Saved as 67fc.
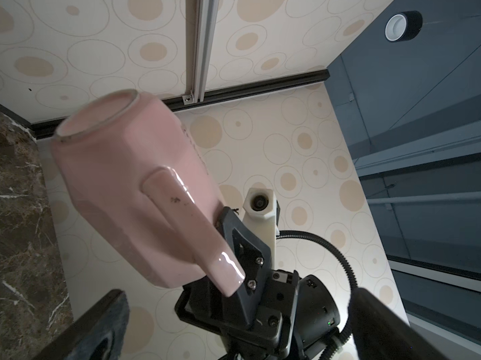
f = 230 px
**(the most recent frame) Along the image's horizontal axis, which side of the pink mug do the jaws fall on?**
right

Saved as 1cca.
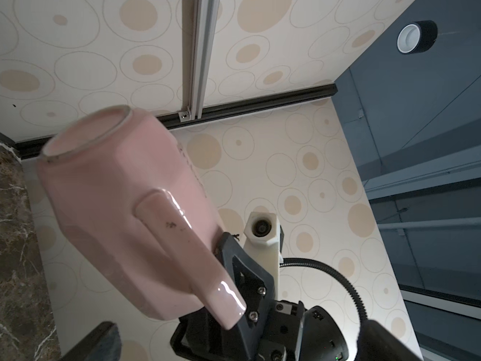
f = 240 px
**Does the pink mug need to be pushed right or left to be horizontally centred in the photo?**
right

